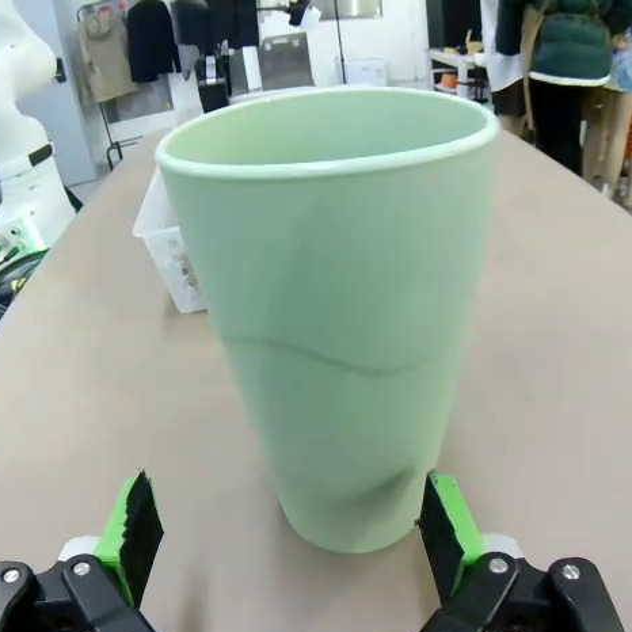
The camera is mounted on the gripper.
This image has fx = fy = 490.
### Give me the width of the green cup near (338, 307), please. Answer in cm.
Width-wise, the green cup near (338, 307) comes in at 7.2 cm.

